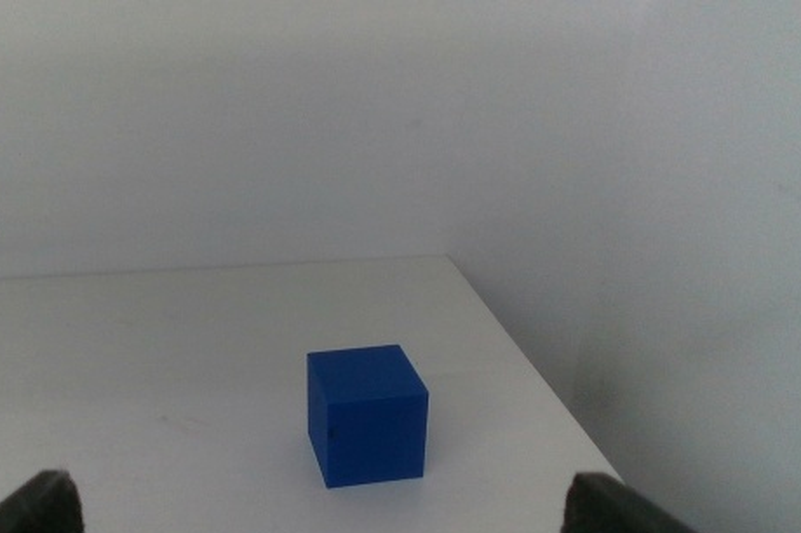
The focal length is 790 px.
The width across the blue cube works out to 0.062 m.
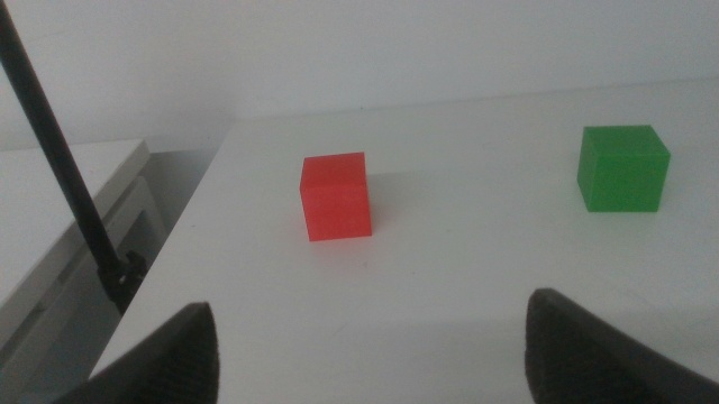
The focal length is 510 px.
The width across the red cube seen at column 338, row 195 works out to 0.053 m.
